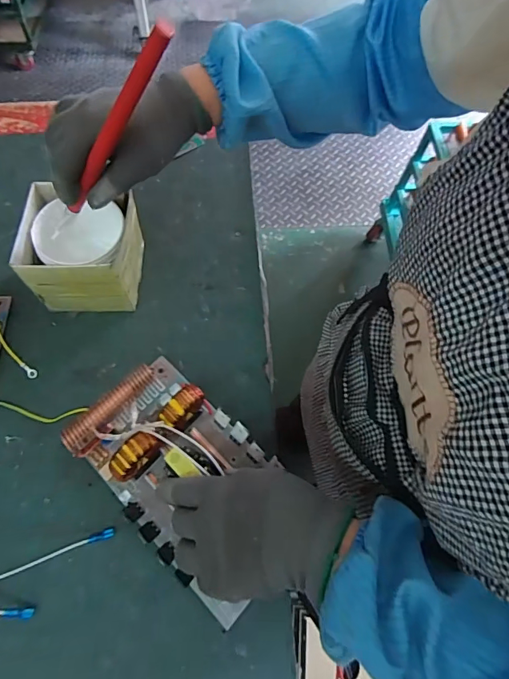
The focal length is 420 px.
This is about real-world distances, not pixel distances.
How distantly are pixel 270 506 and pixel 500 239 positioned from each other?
0.244 meters

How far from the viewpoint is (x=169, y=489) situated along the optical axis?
1.253ft

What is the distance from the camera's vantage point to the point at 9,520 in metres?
0.426

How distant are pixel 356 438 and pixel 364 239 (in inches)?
48.26

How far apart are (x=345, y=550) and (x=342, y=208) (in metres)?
1.425

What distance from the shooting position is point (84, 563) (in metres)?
0.412

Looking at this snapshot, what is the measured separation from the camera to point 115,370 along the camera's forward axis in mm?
477

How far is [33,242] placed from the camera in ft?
1.360

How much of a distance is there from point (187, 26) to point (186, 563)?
2.565m

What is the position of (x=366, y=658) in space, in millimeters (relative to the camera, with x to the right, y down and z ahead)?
(61, 175, 268)

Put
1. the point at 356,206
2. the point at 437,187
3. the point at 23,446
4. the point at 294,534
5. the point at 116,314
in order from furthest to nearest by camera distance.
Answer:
the point at 356,206 > the point at 116,314 > the point at 23,446 > the point at 294,534 > the point at 437,187

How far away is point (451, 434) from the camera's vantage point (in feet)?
0.728

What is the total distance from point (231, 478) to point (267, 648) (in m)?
0.163

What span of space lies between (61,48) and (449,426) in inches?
107.53

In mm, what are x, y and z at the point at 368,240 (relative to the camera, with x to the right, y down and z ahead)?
(402, -361, 1478)

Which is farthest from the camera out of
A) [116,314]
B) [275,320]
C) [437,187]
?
[275,320]

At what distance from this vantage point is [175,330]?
0.501 metres

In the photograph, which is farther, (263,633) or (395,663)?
(263,633)

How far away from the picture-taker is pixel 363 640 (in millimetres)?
267

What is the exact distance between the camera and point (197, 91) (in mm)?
326

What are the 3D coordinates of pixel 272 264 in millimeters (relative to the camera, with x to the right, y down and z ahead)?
(59, -265, 1422)

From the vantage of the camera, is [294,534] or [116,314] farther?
[116,314]

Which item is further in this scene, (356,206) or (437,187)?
(356,206)
